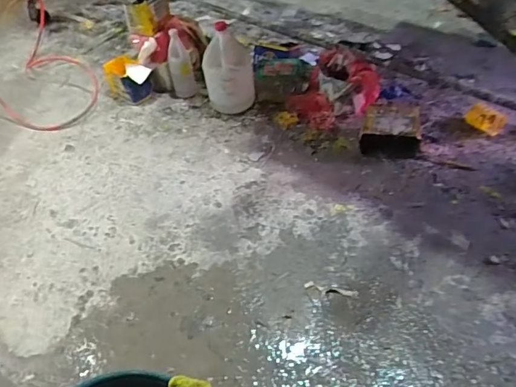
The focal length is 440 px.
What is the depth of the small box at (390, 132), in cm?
139.1
